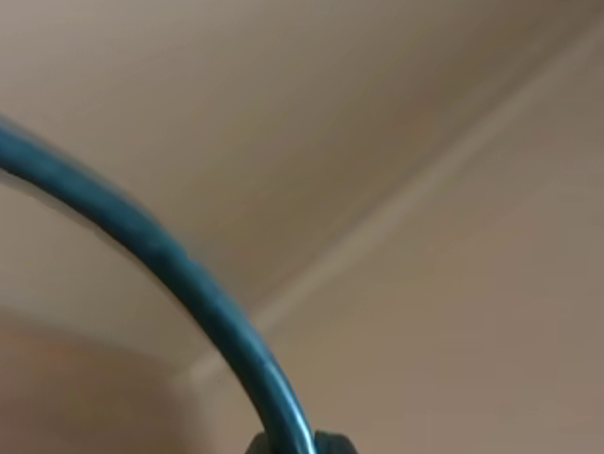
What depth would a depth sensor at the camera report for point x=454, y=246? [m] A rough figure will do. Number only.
0.55
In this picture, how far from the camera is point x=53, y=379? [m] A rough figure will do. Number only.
0.53
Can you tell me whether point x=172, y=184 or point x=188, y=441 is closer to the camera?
point x=172, y=184
